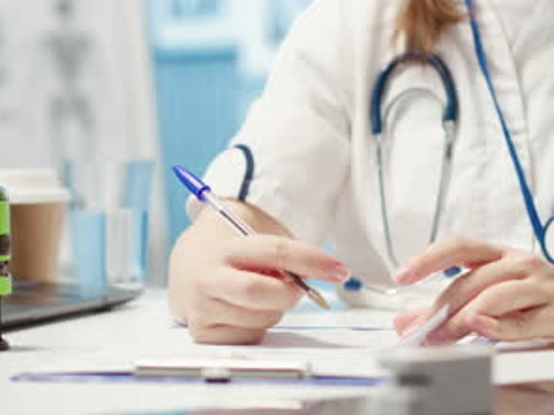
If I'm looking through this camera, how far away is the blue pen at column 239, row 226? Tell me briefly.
105.1 cm or so.

